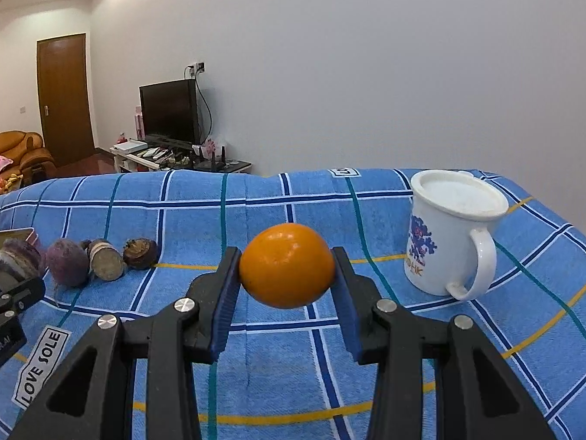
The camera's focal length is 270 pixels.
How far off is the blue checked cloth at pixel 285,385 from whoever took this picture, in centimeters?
14.3cm.
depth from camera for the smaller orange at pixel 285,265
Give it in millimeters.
94mm.
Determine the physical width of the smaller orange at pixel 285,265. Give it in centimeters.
3.6cm.
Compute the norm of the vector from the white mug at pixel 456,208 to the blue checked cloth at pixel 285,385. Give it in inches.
7.1in.
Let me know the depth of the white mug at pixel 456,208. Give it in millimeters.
176mm.
